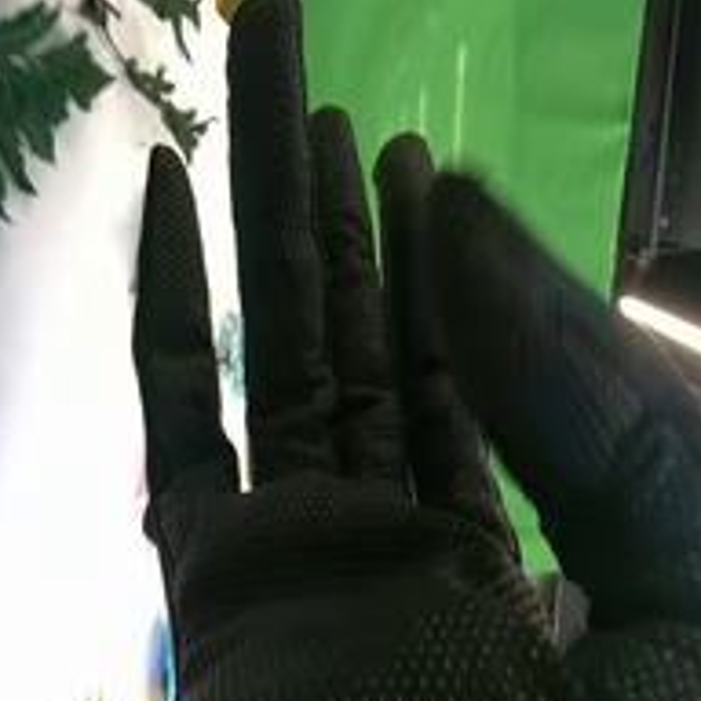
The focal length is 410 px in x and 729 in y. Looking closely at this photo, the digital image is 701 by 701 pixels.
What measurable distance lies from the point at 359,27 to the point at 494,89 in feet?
1.386

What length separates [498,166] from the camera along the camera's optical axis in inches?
50.50

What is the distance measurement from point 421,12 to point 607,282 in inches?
29.98

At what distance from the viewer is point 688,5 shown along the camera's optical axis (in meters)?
2.016

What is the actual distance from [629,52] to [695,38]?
3.739ft

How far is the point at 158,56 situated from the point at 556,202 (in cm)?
131.4

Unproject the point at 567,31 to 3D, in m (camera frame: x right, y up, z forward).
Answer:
(0.646, 0.537, 1.240)

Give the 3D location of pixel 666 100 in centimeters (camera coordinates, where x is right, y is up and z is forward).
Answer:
(160.3, 71.7, 213.3)

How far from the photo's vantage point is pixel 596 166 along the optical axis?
1.291 metres

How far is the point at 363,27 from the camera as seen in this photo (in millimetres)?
1229

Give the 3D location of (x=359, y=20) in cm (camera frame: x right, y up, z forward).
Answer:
(2.5, 55.6, 122.6)

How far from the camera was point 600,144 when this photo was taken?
1284mm

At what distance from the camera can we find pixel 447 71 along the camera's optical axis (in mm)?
1248

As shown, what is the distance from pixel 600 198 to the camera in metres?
1.303

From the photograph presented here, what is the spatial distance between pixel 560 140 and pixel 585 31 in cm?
18.7

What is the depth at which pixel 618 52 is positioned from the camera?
1.253 meters

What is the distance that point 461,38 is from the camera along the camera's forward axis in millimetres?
1237

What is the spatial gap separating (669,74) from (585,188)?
1.305 m

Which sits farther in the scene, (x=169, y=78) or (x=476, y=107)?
(x=476, y=107)
